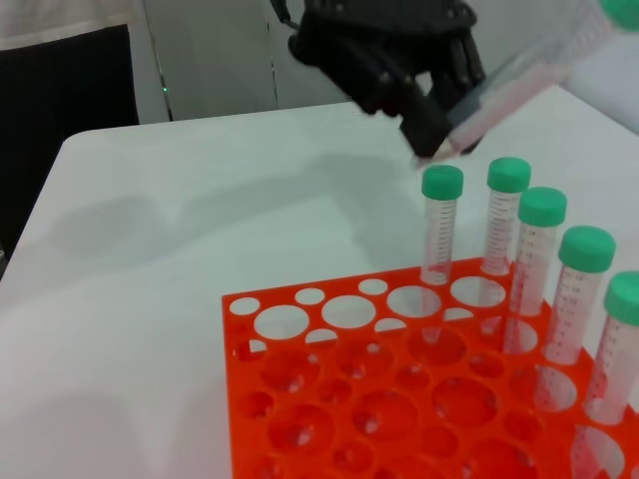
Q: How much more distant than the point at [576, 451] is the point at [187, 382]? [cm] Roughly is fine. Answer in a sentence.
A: I'd say 11 cm.
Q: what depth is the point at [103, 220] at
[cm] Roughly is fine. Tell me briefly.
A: Estimated at 53 cm.
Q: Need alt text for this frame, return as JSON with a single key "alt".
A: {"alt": "Red tube rack on a white table holding clear tubes with green caps, with a black gripper above"}
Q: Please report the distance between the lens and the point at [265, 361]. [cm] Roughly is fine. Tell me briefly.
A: Roughly 29 cm.
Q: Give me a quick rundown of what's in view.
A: A red rack with round holes sits on a white table, with capped clear tubes standing along its back and right side. A black gripper reaches in from the top, and a blurry tube with a green cap is at the upper right. Behind the table there's a pale grey surface and something black on the left.
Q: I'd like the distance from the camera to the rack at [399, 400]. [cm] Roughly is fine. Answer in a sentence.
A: It's about 27 cm away.
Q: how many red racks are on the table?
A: Just one
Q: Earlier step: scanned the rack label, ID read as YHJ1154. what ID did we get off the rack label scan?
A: The rack label scanned as YHJ1154.
